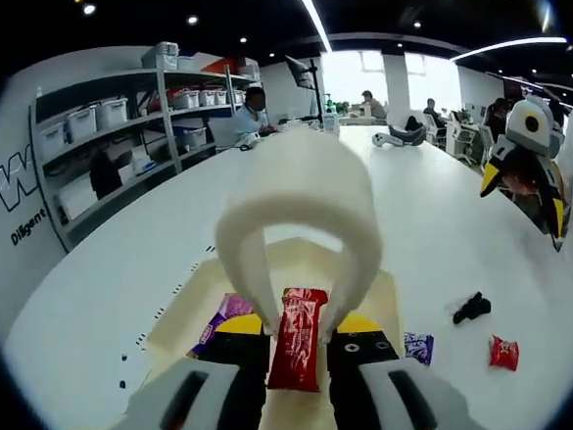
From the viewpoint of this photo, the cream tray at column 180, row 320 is 15 cm away.
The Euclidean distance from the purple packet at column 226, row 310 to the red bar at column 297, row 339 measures 8 cm.
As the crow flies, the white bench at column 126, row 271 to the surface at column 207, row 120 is 349 cm.
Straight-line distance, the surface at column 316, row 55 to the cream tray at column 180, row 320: 596 cm.
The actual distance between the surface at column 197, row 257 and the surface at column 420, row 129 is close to 93 cm.
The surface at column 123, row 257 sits 30 cm from the camera.
